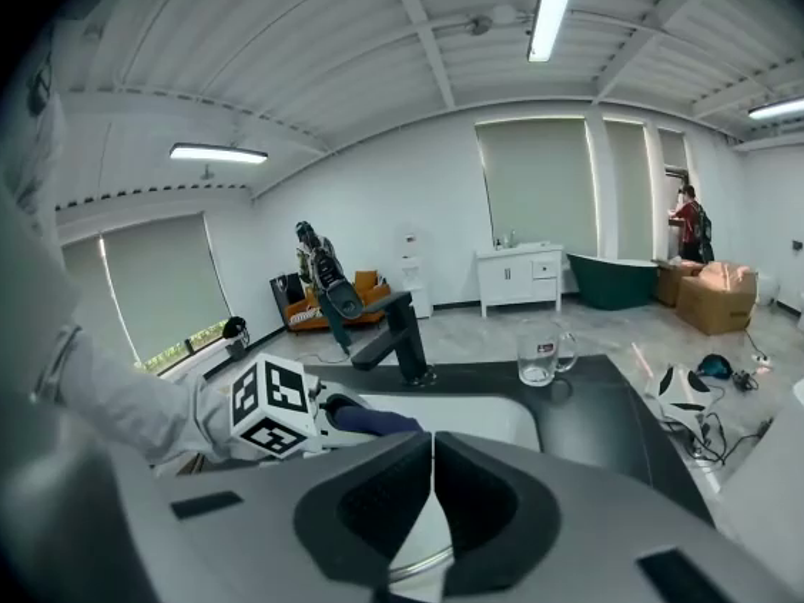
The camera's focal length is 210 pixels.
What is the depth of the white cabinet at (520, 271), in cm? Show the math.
Physical span ≈ 63.3 cm
Edges: (518, 247), (523, 303)
Span in the image = √((523 − 518)² + (303 − 247)²) = 56 px
Depth = focal length × physical span ÷ span in the image = 210 × 63.3 ÷ 56 = 237.4 cm
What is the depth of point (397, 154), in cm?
234.4
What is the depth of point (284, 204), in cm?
284.8
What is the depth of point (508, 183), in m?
2.31
